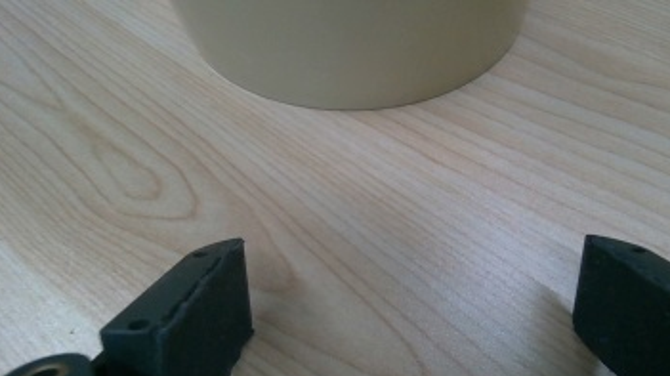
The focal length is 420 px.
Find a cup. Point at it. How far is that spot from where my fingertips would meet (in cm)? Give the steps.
Where the fingertips would meet: pixel (410, 253), depth ≈ 11.2 cm
Cup: pixel (336, 54), depth ≈ 11.6 cm
Ahead = object depth − fingertip depth = 11.6 − 11.2 = 0.4 cm
Right of the fingertips ≈ -2.0 cm
Down from the fingertips ≈ -5.6 cm
Distance = √(ahead² + right² + down²) = √(0.4² + (-2.0)² + (-5.6)²) = 6.0 cm
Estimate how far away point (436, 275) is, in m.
0.107
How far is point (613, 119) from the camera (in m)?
0.134
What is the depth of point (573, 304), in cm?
10.4
